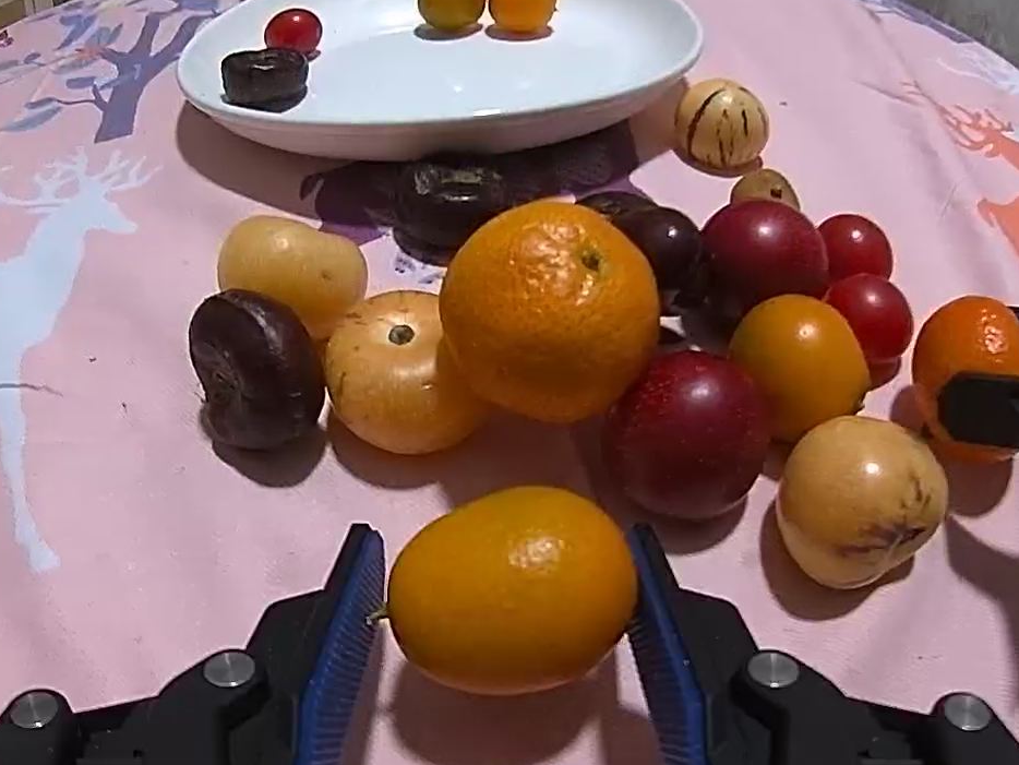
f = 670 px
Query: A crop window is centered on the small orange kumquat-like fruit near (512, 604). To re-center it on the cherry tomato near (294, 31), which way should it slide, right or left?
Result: left
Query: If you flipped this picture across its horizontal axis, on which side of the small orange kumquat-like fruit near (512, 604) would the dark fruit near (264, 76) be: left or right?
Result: left
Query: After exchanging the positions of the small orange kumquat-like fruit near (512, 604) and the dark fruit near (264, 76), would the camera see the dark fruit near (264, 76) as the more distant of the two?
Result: no
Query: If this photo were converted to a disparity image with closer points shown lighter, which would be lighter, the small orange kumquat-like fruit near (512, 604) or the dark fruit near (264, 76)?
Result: the small orange kumquat-like fruit
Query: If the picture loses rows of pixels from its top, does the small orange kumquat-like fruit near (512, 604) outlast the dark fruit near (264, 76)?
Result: yes
